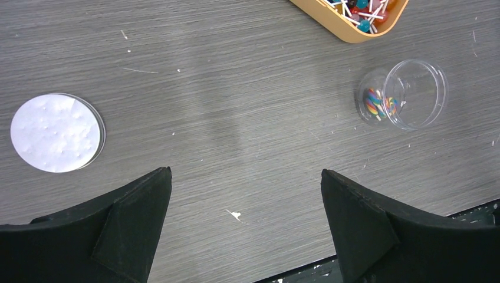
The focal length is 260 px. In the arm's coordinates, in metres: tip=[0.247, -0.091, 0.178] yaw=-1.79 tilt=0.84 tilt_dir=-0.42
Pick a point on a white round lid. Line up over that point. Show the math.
White round lid: at (58, 134)
Where the gripper would land: (217, 150)
Error right in the image ≈ -0.168 m
Error up in the image ≈ 0.020 m
Image right, in the arm's axes = (cos(yaw), sin(yaw)) = (cos(-1.79), sin(-1.79)) = (-0.217, -0.976)
Image up, in the arm's axes = (-sin(yaw), cos(yaw)) = (0.976, -0.217)
Move = error right × image right + error up × image up = -0.168 × (-0.217, -0.976) + 0.020 × (0.976, -0.217) = (0.056, 0.160) m
Goal = tip + move = (0.247, -0.091) + (0.056, 0.160) = (0.303, 0.069) m
Length of the move = √(0.056² + 0.160²) = 0.170 m
Lined up before the move (within 0.02 m)? 0.170 ≥ 0.02, so no
